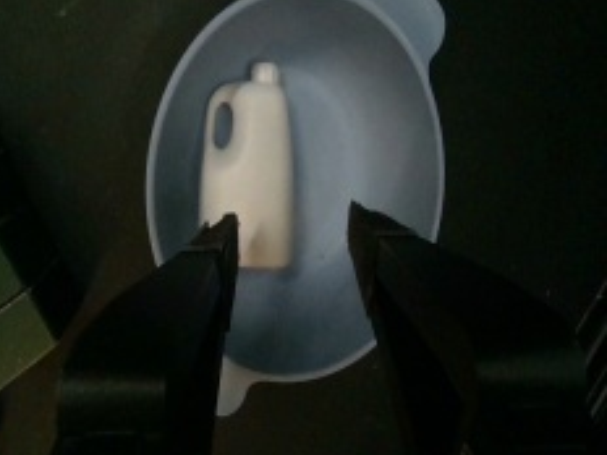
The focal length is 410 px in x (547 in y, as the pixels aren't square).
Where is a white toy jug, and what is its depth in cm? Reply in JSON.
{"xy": [252, 160], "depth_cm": 18.0}
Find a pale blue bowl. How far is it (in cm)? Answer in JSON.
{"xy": [302, 134], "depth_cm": 20.6}
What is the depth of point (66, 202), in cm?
20.4
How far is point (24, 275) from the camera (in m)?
0.17
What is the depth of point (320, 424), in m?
0.24
